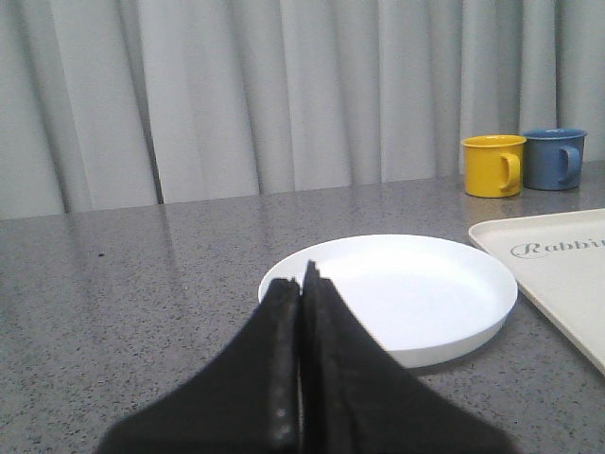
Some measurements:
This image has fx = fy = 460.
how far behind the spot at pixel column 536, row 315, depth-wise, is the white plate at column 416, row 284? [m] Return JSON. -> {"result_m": 0.061}
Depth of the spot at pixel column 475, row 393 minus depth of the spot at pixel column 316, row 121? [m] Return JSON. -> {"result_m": -0.434}
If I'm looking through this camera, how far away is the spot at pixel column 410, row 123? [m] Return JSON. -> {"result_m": 0.683}
